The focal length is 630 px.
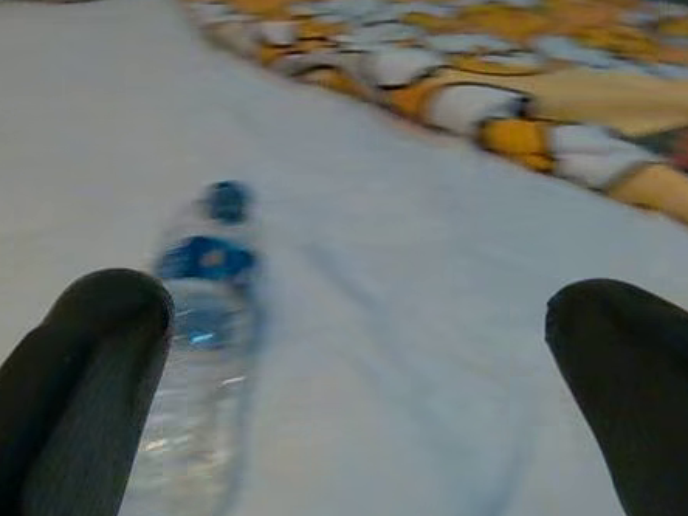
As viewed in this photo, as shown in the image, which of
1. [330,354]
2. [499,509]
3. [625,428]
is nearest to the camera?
[625,428]

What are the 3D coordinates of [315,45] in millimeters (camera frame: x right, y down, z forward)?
(-32, -234, 695)

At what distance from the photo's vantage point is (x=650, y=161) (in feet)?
1.620

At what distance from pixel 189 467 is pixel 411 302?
16.3cm

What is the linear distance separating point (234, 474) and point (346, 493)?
1.97 inches

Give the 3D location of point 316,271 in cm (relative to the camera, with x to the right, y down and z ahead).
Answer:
(-1.8, 0.9, 40.1)

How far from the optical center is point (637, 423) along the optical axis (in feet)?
0.279

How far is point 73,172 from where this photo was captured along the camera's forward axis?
505 millimetres

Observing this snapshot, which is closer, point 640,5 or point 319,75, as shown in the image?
point 319,75

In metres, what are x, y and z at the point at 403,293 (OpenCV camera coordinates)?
(0.036, 0.022, 0.388)

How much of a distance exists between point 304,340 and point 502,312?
0.395 feet

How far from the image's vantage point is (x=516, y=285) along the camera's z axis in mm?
400

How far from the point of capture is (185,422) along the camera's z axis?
296mm

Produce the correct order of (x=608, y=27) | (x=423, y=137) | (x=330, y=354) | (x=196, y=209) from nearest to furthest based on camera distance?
1. (x=330, y=354)
2. (x=196, y=209)
3. (x=423, y=137)
4. (x=608, y=27)

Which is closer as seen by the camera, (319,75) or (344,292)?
(344,292)

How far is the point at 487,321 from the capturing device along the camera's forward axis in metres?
0.372

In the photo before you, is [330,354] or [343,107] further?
[343,107]

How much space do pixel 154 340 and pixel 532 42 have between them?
834 mm

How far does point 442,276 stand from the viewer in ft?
1.331

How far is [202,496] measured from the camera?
0.888 ft

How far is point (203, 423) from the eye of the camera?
29.7 cm

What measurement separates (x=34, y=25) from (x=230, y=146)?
0.506m

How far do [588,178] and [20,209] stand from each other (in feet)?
1.426
